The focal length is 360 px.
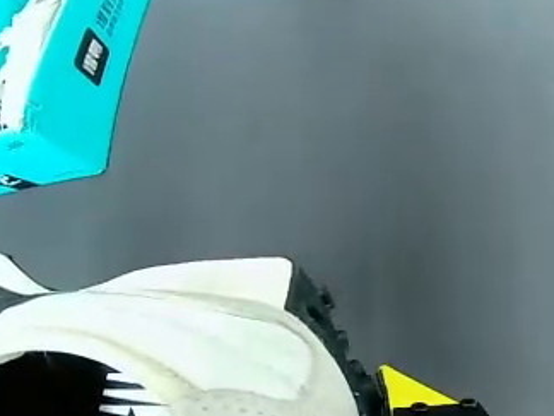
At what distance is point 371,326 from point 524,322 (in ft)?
0.535

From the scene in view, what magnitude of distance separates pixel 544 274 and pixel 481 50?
282mm

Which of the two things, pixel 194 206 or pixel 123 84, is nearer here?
pixel 194 206

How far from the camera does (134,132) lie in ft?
1.392

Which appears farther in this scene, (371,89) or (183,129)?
(183,129)

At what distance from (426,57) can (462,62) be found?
0.045 meters

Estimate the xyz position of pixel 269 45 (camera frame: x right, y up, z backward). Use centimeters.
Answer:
(-1.6, 20.0, -41.6)

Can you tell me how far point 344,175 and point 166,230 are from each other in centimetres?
20.0

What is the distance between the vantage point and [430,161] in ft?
1.142

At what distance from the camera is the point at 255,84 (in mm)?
406

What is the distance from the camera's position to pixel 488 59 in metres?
0.362

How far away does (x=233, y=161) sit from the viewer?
388 millimetres

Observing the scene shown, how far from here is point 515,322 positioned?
29.5 centimetres

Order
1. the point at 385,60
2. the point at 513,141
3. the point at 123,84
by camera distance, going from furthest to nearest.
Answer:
the point at 123,84, the point at 385,60, the point at 513,141

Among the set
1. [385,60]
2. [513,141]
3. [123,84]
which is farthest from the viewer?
[123,84]

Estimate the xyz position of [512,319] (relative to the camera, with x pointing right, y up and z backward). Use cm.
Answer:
(23.4, -11.3, -29.6)

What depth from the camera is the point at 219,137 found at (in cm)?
39.8

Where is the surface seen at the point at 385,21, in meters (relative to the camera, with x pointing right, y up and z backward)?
(0.125, 0.238, -0.397)

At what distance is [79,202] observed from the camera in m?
0.421

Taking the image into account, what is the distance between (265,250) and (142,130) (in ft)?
0.716

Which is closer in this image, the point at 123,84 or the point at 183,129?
the point at 183,129

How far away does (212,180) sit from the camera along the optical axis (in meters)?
0.388

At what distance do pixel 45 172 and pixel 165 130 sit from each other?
0.168 meters
